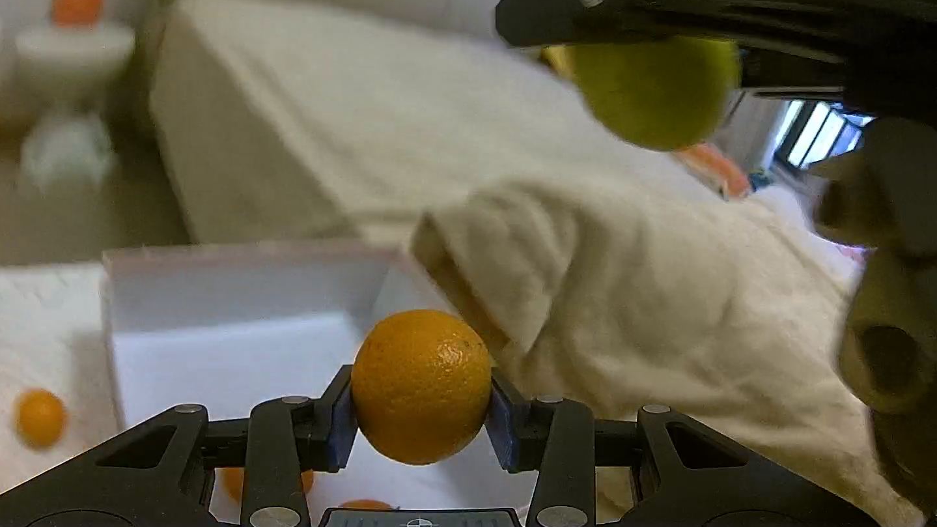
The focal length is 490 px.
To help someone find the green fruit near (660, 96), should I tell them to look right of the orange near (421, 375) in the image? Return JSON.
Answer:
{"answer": "yes"}
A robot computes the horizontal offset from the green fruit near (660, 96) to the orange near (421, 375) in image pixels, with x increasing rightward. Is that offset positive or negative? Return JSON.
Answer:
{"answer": "negative"}
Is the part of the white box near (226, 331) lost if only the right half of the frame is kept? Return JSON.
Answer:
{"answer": "yes"}
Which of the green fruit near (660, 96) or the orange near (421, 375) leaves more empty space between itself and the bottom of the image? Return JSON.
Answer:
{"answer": "the green fruit"}
